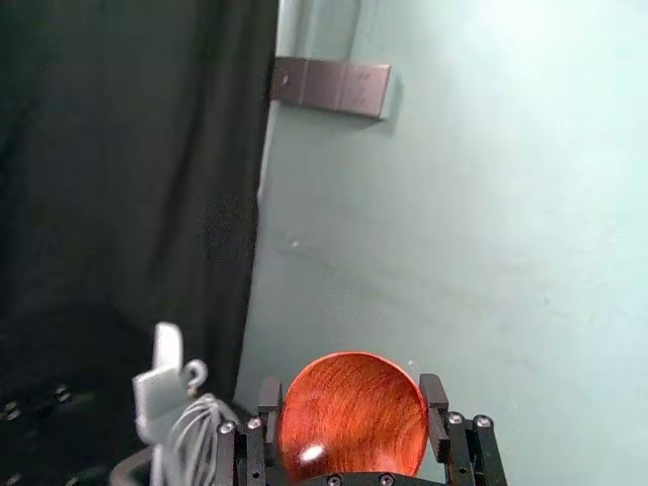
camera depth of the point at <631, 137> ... 54.3 cm
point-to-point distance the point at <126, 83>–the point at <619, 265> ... 83.9 cm
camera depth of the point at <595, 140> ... 56.5 cm
